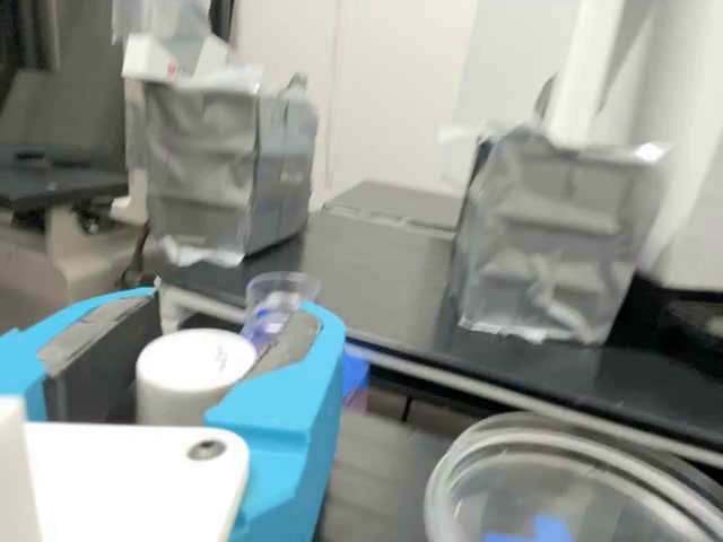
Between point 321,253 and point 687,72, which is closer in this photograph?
point 687,72

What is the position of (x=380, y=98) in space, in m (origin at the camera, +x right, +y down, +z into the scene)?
(0.031, -0.378, 1.083)

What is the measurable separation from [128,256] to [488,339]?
1.027 ft

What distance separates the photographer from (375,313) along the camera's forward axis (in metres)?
0.30

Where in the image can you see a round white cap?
(196, 365)

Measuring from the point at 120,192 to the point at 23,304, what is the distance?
0.12 m

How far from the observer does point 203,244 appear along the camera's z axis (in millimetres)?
347

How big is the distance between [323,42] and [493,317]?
3.154 ft

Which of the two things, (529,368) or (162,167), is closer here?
(529,368)

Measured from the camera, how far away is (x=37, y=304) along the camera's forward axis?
0.41m

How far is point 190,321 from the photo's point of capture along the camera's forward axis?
0.989 ft

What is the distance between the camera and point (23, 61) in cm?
40.5

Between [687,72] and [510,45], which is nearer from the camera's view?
[687,72]

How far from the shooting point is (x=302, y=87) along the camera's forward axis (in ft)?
1.45

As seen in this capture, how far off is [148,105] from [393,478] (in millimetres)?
294

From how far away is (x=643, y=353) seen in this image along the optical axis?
0.29 metres

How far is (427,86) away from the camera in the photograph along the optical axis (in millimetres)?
1047

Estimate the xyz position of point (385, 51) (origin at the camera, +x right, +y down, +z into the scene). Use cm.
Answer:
(4.2, -46.8, 105.5)
